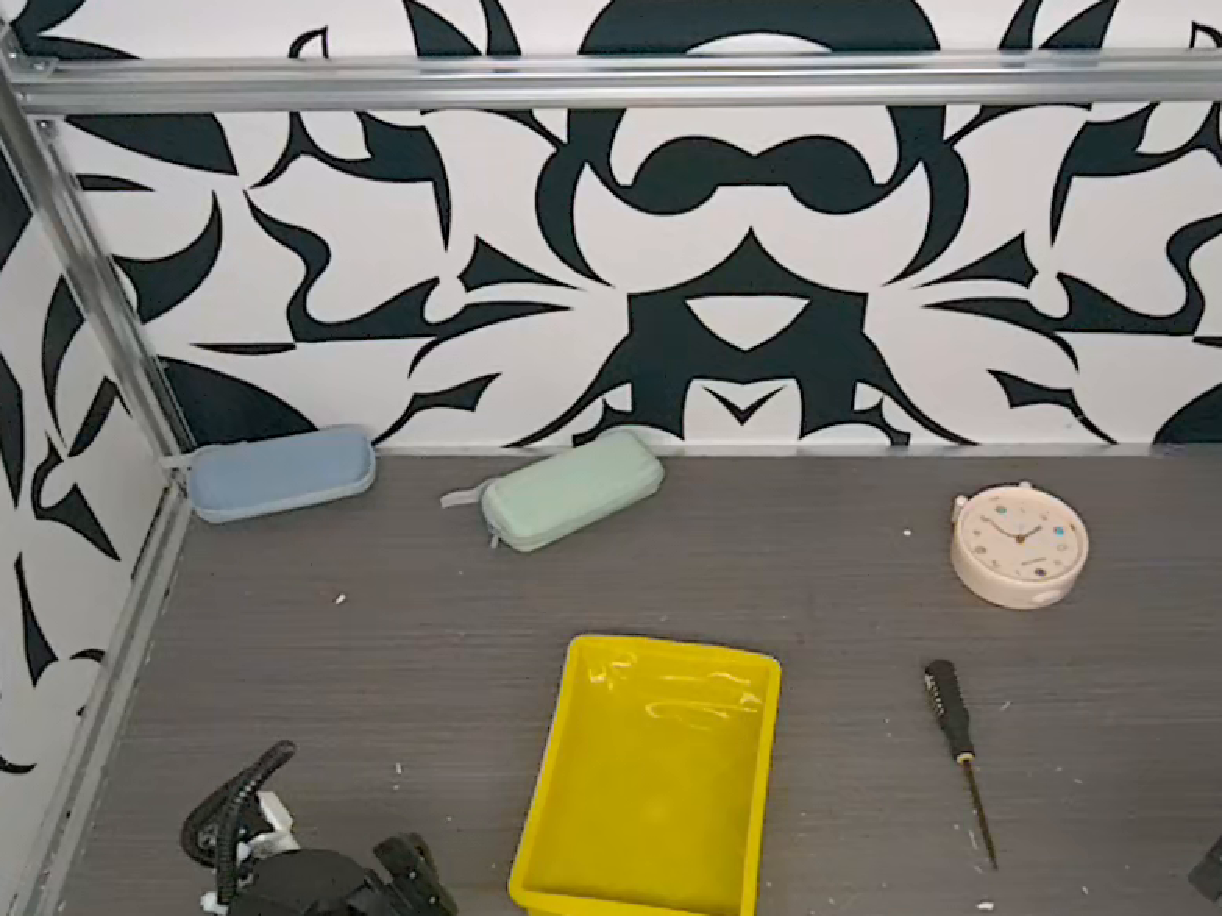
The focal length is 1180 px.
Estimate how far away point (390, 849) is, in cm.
74.1
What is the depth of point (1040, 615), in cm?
113.2
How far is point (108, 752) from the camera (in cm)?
105.0
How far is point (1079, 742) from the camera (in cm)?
102.1
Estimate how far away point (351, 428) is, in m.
1.253
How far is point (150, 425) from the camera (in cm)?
120.6
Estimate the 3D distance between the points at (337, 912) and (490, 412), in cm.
71.7
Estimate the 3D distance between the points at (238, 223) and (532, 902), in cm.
66.4
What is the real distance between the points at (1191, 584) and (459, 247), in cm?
76.4
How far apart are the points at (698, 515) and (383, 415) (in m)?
0.357
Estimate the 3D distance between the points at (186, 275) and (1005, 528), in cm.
81.5
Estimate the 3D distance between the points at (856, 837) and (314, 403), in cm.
71.1
